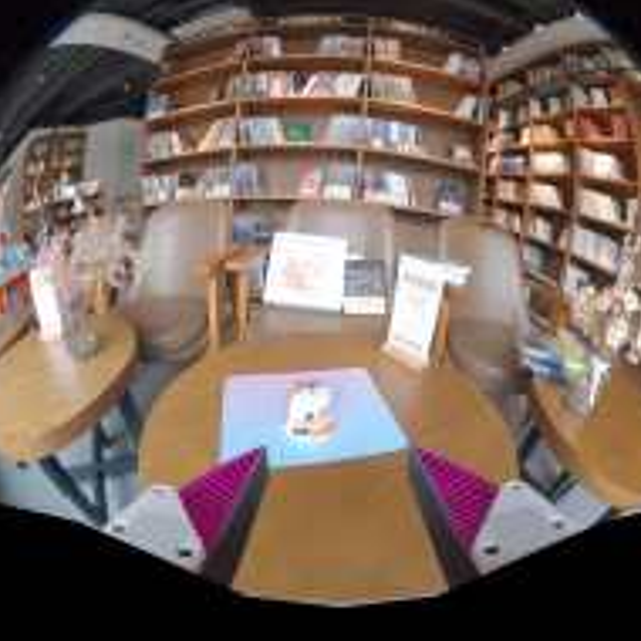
The camera sees the spot at pixel column 534, row 335 at a depth of 64.7 centimeters.
Relative to the camera, the spot at pixel column 187, row 210 sits at a depth of 115.0 centimeters.
A string stretched from the spot at pixel column 251, row 247 to the spot at pixel column 200, row 355 would measure 46.8 centimeters.
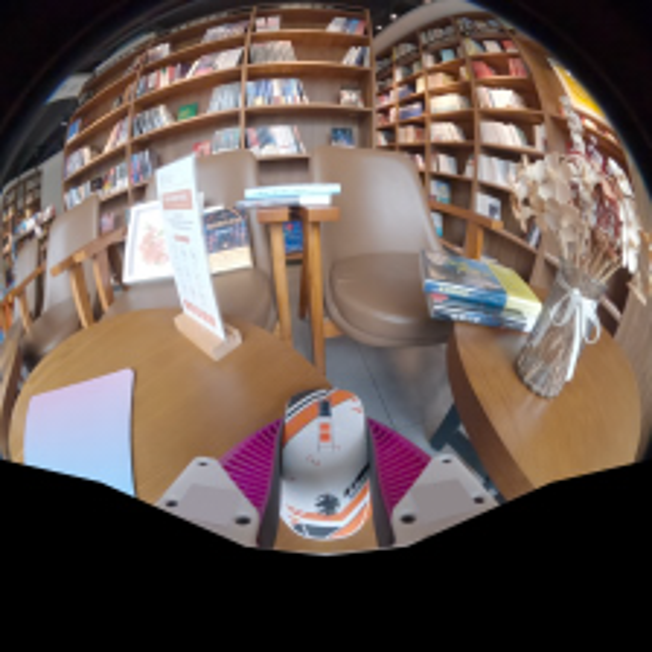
The camera sees the spot at pixel column 312, row 382 at a depth of 24.2 centimeters.
Relative to the camera, the spot at pixel column 152, row 452 sits at a depth of 16.0 centimeters.
A string stretched from the spot at pixel column 379, row 481 to the spot at pixel column 135, row 176 would measure 202.5 centimeters.
